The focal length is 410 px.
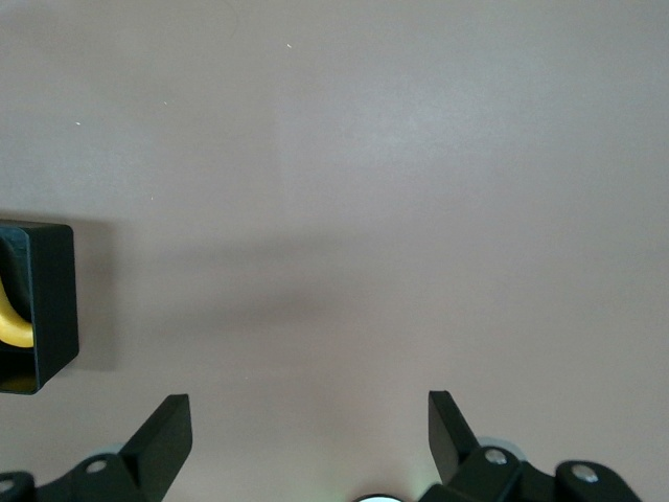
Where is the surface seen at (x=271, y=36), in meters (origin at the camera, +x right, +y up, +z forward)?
(-0.093, 0.306, 0.568)

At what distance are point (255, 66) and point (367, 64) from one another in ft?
0.524

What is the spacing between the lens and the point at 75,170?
61.9 cm

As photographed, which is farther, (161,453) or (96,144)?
(96,144)

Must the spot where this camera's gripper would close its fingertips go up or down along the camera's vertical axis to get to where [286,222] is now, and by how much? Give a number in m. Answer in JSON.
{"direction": "up", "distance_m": 0.106}

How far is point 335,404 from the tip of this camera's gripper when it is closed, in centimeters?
54.7

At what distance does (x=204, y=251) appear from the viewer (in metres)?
0.635

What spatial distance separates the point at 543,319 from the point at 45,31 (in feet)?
2.816

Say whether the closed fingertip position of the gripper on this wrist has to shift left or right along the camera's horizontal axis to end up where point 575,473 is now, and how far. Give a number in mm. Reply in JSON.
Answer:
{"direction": "right", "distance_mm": 68}

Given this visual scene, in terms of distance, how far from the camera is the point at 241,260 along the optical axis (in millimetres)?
635

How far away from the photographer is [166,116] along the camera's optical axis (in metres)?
0.596

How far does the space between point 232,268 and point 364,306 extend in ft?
0.710

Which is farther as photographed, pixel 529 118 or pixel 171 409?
pixel 529 118

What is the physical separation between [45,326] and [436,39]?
2.249 ft

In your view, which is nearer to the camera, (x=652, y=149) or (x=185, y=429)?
(x=185, y=429)

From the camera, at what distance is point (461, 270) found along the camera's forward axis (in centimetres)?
62.1

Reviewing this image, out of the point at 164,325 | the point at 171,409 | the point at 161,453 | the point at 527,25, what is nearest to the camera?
the point at 161,453

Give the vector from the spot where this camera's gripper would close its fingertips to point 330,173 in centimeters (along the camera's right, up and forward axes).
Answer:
(0.1, 17.8, 43.8)

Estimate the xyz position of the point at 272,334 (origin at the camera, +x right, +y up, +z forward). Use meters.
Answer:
(-0.105, -0.132, 0.657)

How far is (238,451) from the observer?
702 millimetres

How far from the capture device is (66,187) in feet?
2.050

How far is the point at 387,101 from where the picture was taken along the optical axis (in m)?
0.578

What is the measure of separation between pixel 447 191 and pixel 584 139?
0.206 m

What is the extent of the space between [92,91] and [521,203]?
0.657 metres

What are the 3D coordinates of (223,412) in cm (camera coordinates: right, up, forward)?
(-19.5, -27.3, 68.8)

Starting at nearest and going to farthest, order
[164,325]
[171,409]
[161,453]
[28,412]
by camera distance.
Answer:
1. [161,453]
2. [171,409]
3. [164,325]
4. [28,412]

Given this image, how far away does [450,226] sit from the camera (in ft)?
1.997
